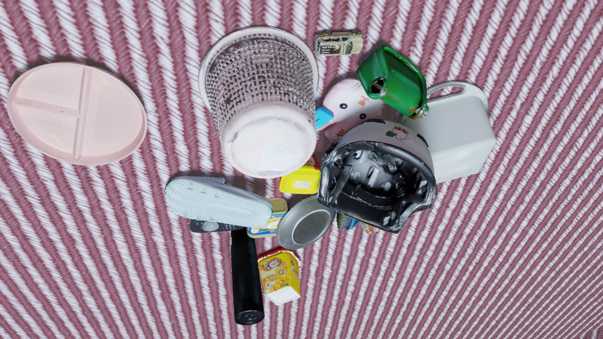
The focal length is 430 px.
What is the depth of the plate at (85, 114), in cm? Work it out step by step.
Edge pixels: (7, 114), (145, 114)
Physical span parallel to the image plane ≈ 25.2 cm
Apparent span = 145 − 7 = 138 px
Distance from the camera = focal length × physical span ÷ apparent span = 430 × 25.2 ÷ 138 = 78.5 cm
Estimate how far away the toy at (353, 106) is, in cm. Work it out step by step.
Edge pixels: (360, 81), (317, 130)
Physical span parallel to the image plane ≈ 13.0 cm
Apparent span = √((360 − 317)² + (130 − 81)²) = 65 px
Distance from the camera = focal length × physical span ÷ apparent span = 430 × 13.0 ÷ 65 = 86.0 cm
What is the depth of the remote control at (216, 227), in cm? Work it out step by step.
Edge pixels: (189, 224), (243, 228)
Physical span parallel to the image plane ≈ 13.3 cm
Apparent span = √((243 − 189)² + (228 − 224)²) = 54 px
Distance from the camera = focal length × physical span ÷ apparent span = 430 × 13.3 ÷ 54 = 105.9 cm
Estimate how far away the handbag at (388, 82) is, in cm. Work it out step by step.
Edge pixels: (361, 63), (428, 110)
Physical span parallel to the image plane ≈ 15.2 cm
Apparent span = √((428 − 361)² + (110 − 63)²) = 82 px
Distance from the camera = focal length × physical span ÷ apparent span = 430 × 15.2 ÷ 82 = 79.7 cm
